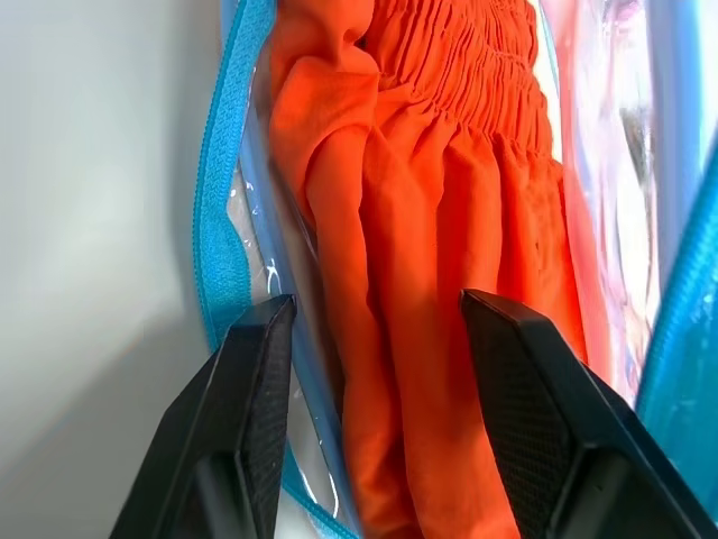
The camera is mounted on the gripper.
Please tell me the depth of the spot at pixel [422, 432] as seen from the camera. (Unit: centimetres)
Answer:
About 9.5 cm from the camera.
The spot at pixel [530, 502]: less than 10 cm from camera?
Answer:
yes
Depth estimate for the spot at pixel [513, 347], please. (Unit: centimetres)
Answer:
Its depth is about 7.5 cm.
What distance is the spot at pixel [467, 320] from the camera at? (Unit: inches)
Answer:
Roughly 3.9 in.
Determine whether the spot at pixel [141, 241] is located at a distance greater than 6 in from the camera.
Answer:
no
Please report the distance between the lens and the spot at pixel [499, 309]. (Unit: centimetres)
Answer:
Roughly 8.4 cm from the viewpoint.
